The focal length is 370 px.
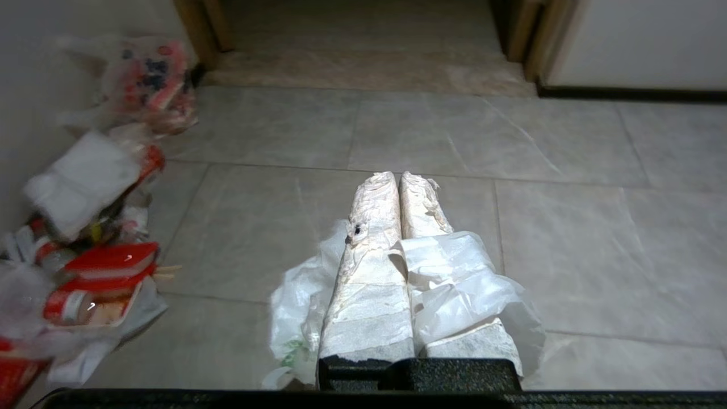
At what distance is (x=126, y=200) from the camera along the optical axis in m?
0.92

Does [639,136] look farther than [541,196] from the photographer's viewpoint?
Yes

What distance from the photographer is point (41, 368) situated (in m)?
0.74

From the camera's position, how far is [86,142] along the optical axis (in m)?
0.92

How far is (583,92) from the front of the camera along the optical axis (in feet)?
3.77

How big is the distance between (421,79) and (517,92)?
31.8cm

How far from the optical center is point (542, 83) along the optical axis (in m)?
1.15

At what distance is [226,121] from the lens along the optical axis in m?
1.18

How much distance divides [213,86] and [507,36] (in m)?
1.08

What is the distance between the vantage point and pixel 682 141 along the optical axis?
1.04 meters

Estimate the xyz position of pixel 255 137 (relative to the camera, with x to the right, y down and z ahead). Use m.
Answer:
(-0.332, -0.211, 1.127)

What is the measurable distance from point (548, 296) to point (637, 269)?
0.730 feet

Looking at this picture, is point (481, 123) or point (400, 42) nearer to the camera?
point (481, 123)

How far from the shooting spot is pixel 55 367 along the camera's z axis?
28.83 inches

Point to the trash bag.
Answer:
(455, 284)

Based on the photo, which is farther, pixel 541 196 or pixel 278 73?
pixel 278 73

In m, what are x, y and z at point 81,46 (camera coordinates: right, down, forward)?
(-0.768, -0.436, 0.995)

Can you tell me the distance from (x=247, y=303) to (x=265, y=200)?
0.28m
